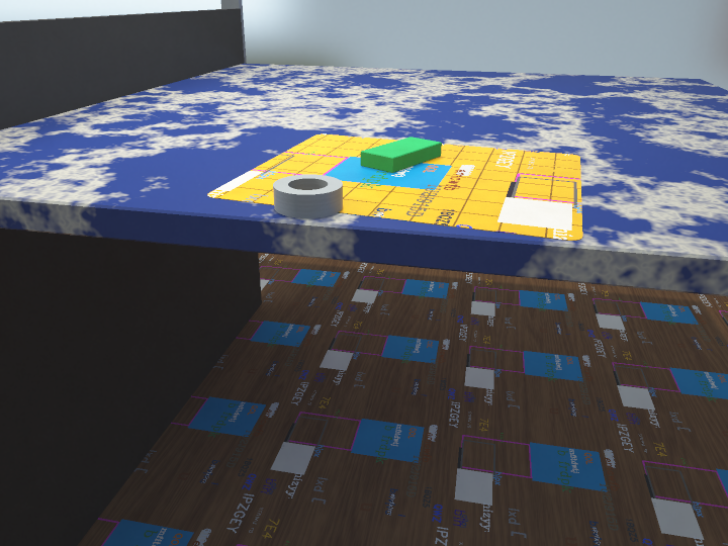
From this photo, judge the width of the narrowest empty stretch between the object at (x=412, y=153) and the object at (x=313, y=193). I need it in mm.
97
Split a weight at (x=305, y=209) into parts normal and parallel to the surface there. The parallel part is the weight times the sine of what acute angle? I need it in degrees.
90
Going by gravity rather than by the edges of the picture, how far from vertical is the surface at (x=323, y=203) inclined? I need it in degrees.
0
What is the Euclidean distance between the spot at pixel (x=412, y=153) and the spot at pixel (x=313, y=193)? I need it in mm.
173
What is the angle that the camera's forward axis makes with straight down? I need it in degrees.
65
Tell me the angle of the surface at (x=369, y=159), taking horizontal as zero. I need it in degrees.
89
